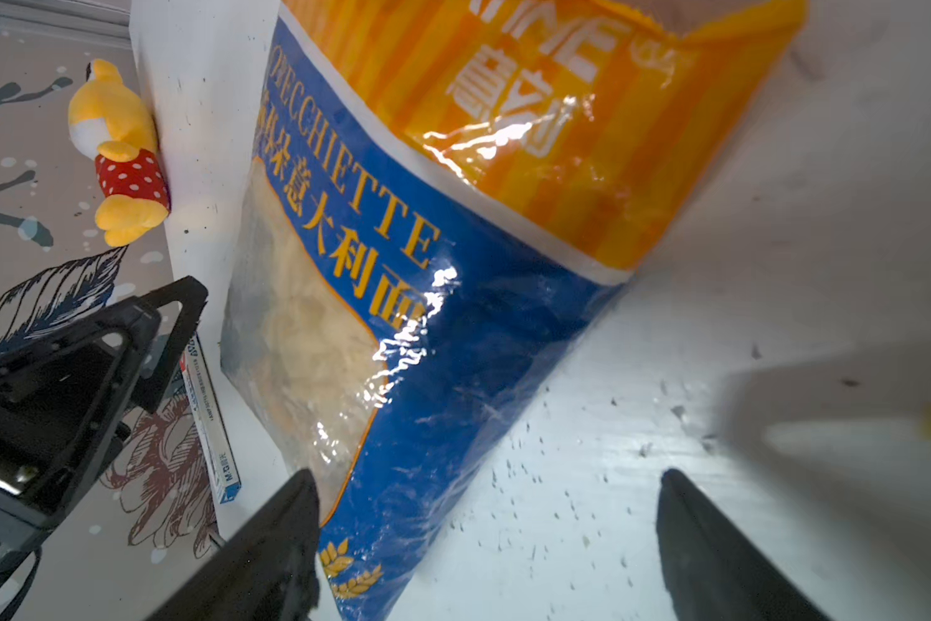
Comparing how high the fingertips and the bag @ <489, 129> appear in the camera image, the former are lower.
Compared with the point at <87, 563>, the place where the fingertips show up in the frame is higher.
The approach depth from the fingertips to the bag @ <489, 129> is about 3 cm.
